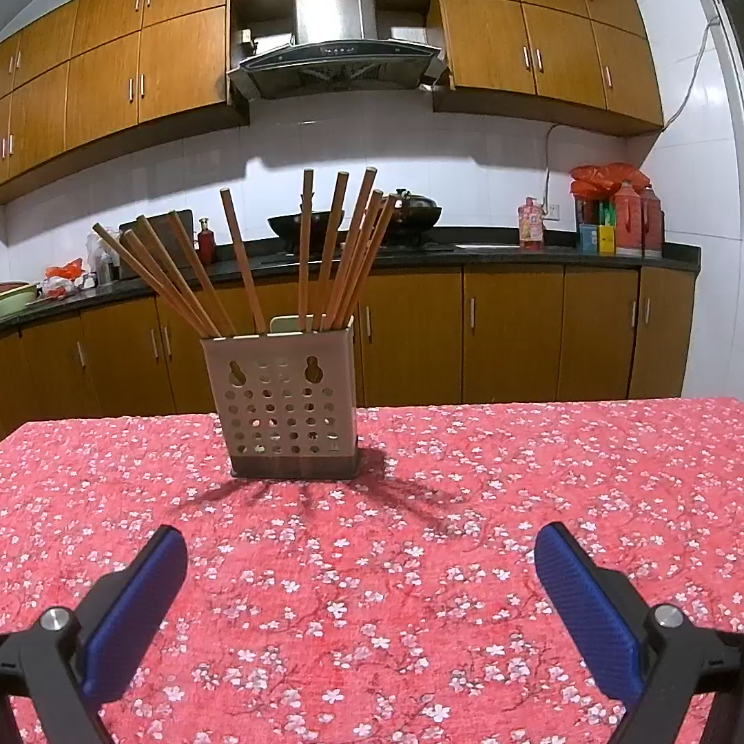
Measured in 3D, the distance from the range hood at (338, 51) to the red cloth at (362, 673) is 181 cm.
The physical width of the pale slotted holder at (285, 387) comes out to 13 cm.
